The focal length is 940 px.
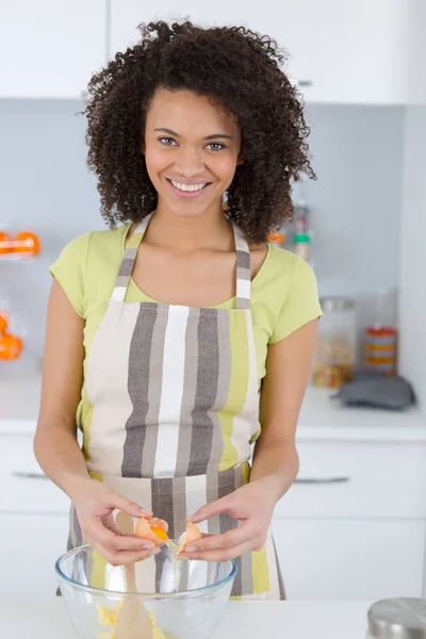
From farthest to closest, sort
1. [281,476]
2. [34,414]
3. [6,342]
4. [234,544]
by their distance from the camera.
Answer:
[6,342] > [34,414] > [281,476] > [234,544]

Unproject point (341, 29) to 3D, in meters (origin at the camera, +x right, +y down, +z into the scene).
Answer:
(0.32, -0.73, 2.37)

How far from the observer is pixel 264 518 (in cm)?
121

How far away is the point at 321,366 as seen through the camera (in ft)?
8.76

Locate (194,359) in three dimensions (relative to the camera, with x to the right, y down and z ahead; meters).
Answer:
(-0.03, 0.06, 1.43)

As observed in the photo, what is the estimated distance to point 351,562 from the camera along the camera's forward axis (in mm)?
2291

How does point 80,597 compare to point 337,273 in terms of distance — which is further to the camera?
point 337,273

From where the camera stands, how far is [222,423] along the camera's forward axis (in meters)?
1.43

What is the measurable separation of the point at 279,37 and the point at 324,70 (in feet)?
0.46

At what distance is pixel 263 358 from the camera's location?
57.4 inches

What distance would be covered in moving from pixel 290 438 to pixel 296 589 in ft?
3.15

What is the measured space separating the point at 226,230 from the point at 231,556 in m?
0.63

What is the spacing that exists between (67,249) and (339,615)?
0.70 m

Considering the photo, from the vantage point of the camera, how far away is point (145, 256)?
150 centimetres

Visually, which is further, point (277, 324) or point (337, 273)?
point (337, 273)

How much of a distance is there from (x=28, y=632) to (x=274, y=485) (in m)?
0.39

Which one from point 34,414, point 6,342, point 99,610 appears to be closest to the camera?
point 99,610

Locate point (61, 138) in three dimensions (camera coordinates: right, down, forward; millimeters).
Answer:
(-448, -533, 2771)

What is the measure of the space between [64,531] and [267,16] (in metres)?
1.37

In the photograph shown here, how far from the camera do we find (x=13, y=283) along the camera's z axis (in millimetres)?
2809

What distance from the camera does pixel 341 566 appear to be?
2293 millimetres

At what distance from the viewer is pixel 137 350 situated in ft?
4.69

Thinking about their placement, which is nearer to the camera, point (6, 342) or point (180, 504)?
point (180, 504)
